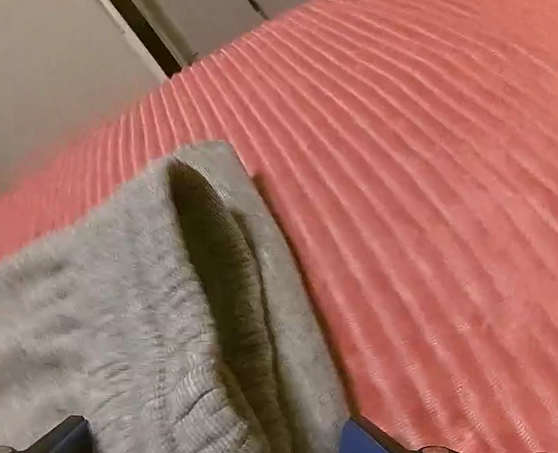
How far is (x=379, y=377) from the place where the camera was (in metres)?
0.20

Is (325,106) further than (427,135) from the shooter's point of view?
Yes

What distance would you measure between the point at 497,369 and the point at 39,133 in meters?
2.17

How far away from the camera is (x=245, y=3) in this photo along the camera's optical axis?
4.349 feet

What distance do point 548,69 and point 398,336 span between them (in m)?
0.20

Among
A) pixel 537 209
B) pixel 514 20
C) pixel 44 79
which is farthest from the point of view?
pixel 44 79

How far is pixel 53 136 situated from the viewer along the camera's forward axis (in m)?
2.01

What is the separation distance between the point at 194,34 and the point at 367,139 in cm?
119.1

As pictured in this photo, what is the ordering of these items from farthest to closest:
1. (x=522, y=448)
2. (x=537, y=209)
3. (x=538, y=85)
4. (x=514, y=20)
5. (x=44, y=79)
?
(x=44, y=79)
(x=514, y=20)
(x=538, y=85)
(x=537, y=209)
(x=522, y=448)

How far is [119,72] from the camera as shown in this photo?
191.7 cm

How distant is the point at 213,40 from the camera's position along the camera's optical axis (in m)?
1.37

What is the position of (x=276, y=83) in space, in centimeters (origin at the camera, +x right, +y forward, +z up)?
(0.0, 40.3, 11.7)

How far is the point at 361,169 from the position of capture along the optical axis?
0.940 ft

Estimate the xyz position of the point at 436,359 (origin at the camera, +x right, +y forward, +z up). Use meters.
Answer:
(0.064, 0.191, -0.051)

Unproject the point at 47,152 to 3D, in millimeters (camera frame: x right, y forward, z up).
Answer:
(-994, 2044, 354)

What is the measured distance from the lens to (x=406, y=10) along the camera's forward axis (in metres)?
0.40

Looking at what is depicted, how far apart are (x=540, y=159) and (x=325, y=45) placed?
0.765 ft

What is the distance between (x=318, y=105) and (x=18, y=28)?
1860mm

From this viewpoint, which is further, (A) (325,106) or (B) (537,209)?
(A) (325,106)

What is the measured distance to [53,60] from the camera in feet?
6.00

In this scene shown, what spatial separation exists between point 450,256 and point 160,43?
154.5 cm

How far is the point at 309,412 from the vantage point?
0.14 metres

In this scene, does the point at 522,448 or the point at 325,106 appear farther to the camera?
the point at 325,106
